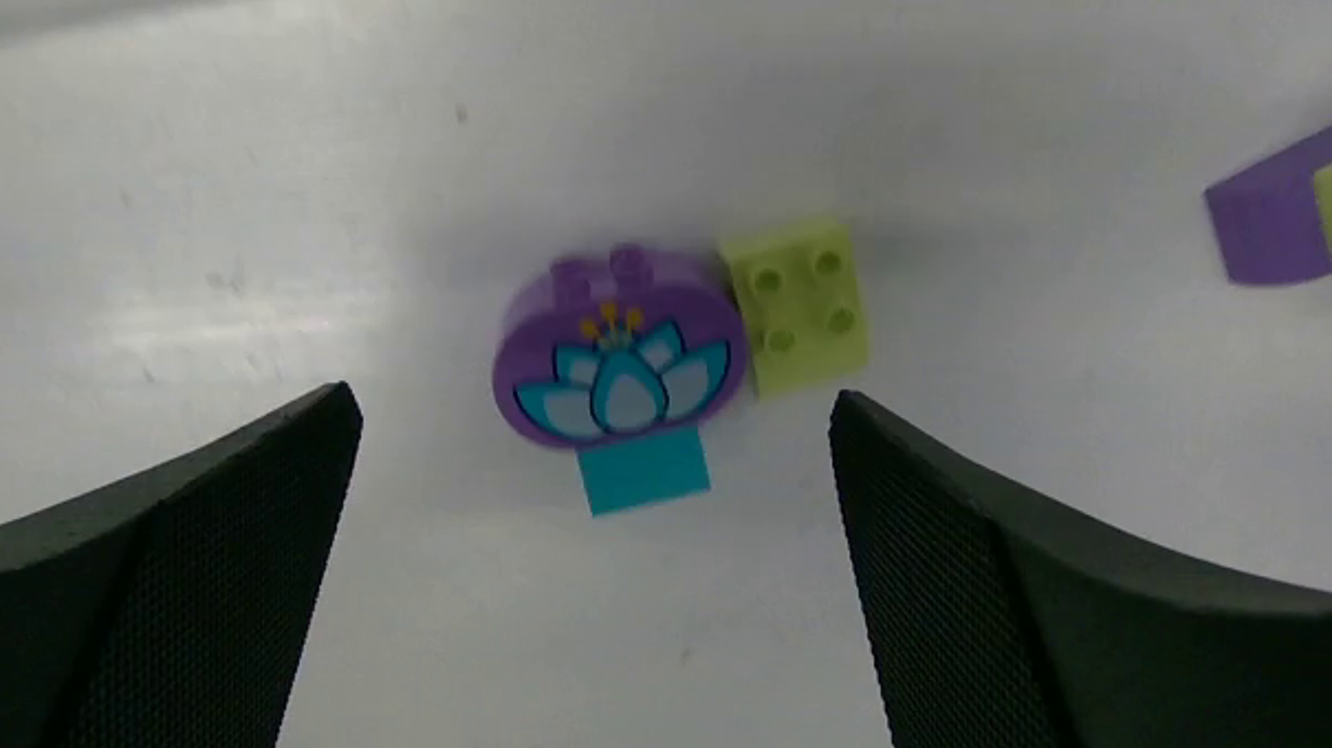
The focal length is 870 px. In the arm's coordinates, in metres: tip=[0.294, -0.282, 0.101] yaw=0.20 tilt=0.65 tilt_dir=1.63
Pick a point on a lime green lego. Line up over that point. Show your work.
Lime green lego: pixel (791, 273)
Going straight down, the gripper lands at: (574, 319)
Offset right in the image: about 0.056 m
Offset up in the image: about 0.008 m
Image right, in the arm's axes = (cos(yaw), sin(yaw)) = (cos(0.20), sin(0.20)) = (0.980, 0.199)
Image up, in the arm's axes = (-sin(yaw), cos(yaw)) = (-0.199, 0.980)
Move = offset right * image right + offset up * image up = 0.056 * (0.980, 0.199) + 0.008 * (-0.199, 0.980) = (0.053, 0.019) m
Goal = tip + move = (0.294, -0.282) + (0.053, 0.019) = (0.347, -0.263) m
Distance to move = sqrt(0.053^2 + 0.019^2) = 0.056 m
Lined up already (within 0.02 m)? 0.056 >= 0.02, so no
